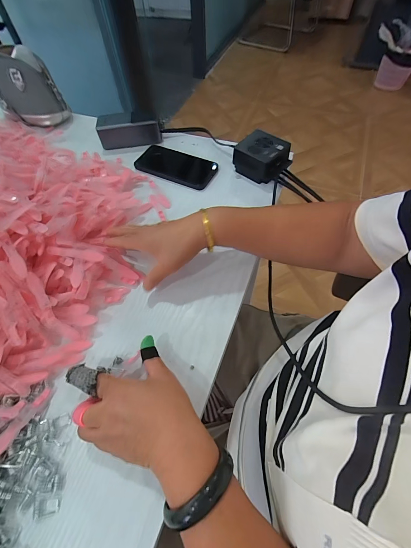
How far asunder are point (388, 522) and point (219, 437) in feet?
1.070

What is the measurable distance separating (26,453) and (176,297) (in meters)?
0.235

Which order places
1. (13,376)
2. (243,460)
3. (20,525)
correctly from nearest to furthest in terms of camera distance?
(20,525), (13,376), (243,460)

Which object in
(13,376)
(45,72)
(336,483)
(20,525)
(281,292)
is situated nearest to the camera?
(336,483)

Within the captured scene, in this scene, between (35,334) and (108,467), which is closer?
(108,467)

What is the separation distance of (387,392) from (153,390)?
19.8cm

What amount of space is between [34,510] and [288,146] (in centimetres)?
59.5

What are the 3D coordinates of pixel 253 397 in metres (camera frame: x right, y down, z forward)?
(0.067, 0.174, 0.389)

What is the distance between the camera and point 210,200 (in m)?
0.479

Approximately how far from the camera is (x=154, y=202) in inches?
18.71

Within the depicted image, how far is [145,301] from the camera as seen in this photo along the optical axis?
37.7cm

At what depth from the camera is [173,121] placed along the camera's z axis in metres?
2.047

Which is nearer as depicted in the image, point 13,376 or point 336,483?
point 336,483

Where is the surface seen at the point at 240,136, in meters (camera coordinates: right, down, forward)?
(0.288, -1.134, 2.196)

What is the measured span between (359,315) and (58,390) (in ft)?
1.127

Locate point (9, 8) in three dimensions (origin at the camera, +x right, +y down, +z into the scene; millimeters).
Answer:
(-1012, -1369, 1309)

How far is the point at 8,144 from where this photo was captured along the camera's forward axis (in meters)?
0.529

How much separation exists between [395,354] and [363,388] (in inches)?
1.45

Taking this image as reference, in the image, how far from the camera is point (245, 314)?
0.528 m

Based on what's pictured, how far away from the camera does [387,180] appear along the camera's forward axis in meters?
1.790

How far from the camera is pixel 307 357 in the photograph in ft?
1.041

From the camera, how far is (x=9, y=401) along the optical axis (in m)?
0.299

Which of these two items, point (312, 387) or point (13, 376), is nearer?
point (312, 387)
